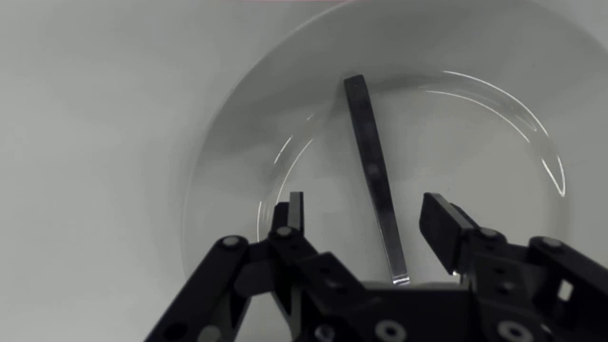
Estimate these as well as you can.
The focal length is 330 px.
So how far away from us is the spot at <520, 325> in this picture? -> About 7.1 centimeters.
Let me know the depth of the spot at <97, 23>. -> About 17.1 centimeters.
Work out how far the spot at <328, 326> is from the camera's viewpoint. -> About 7.6 centimeters.
Could you estimate how far the spot at <508, 301> is from the camera? -> About 8.0 centimeters.
From where the camera is, is the spot at <191, 319> the more distant one compared to the spot at <125, 266>? -> Nope.
Based on this photo, what's the distance between the spot at <97, 23> and the spot at <508, 301>? -> About 21.2 centimeters.
The spot at <607, 64> is how far from the camera? -> About 16.2 centimeters.
